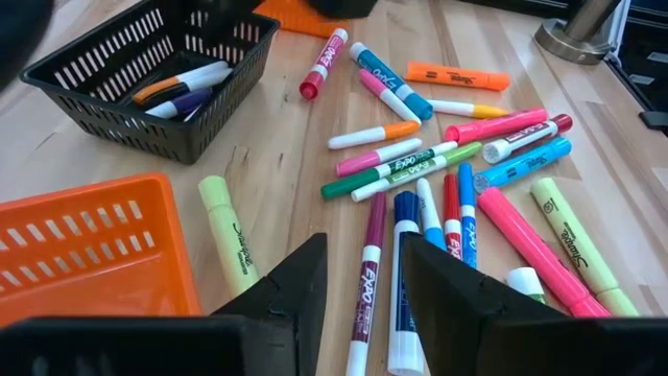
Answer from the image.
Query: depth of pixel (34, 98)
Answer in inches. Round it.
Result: 10 in
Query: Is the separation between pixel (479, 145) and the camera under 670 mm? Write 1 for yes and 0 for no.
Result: 1
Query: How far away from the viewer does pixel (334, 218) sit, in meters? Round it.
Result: 0.24 m
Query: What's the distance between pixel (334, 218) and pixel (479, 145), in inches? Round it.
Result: 6 in
